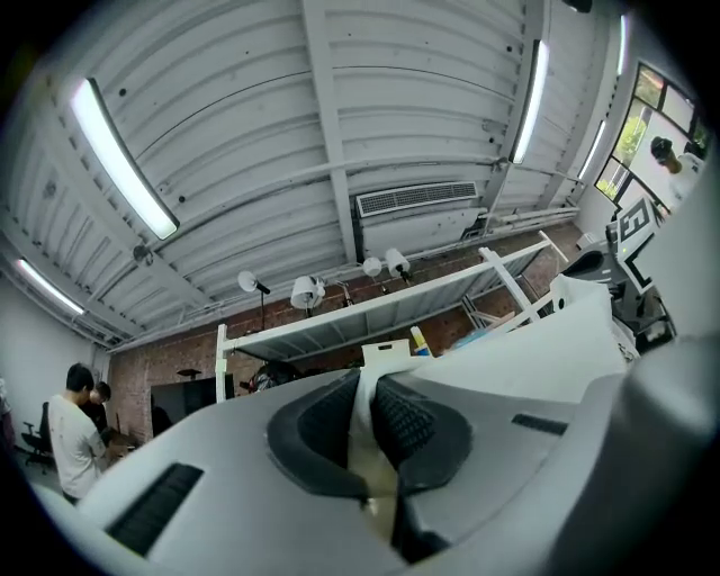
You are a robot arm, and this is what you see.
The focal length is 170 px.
What's the camera's distance to the spot at pixel (x=366, y=232)?
=> About 1.42 metres.
Find the depth of the spot at pixel (x=245, y=305).
=> About 1.64 metres from the camera.
Report the depth value at the spot at pixel (x=416, y=206).
=> 1.33 metres, roughly.
The spot at pixel (x=278, y=335) is how far from the camera?
=> The spot at pixel (x=278, y=335) sits about 0.88 metres away.
Guess how far the spot at pixel (x=439, y=174) is from the lens.
=> Its depth is about 1.44 metres.
